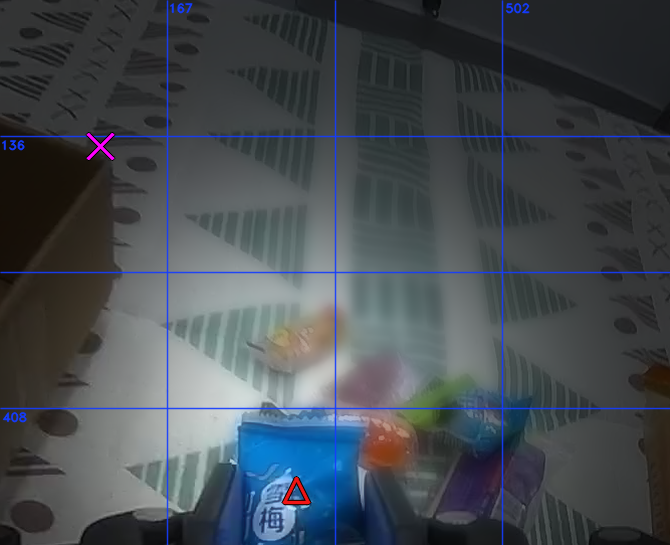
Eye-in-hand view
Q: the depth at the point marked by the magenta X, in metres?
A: approximately 0.44 m
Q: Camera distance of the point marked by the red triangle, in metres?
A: approximately 0.13 m
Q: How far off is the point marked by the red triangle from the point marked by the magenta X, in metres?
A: approximately 0.35 m
